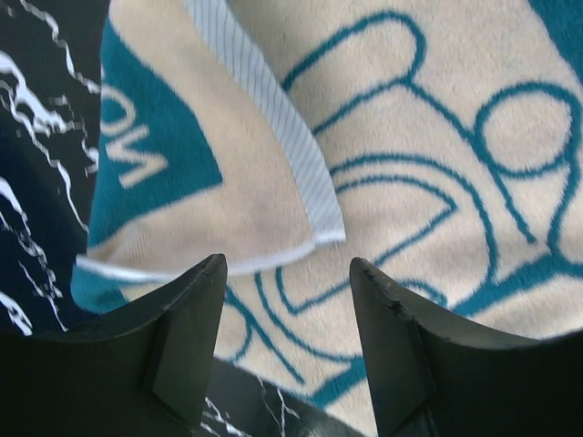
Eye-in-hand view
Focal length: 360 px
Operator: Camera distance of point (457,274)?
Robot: 190 millimetres.
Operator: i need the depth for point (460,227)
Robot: 184 millimetres.
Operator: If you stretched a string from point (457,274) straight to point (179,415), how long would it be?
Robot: 155 millimetres.
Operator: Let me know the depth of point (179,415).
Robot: 94 millimetres.
